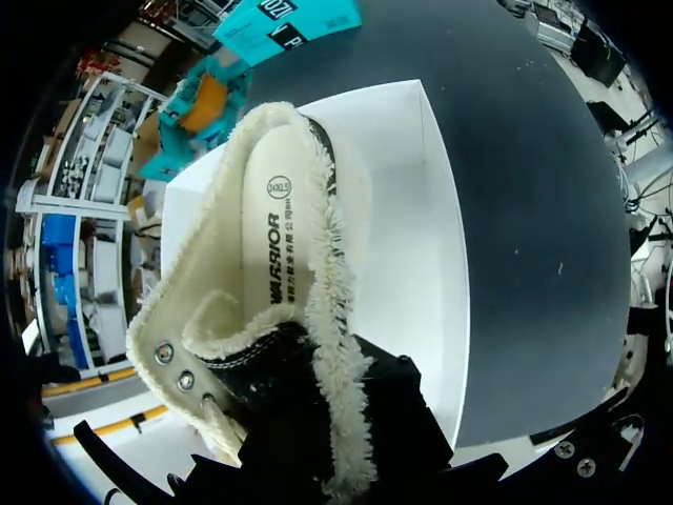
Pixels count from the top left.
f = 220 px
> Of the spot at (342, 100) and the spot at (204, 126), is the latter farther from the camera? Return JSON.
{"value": true}
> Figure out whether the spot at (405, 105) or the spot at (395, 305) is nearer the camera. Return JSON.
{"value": "spot at (405, 105)"}
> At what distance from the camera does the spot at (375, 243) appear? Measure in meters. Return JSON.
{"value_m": 0.258}
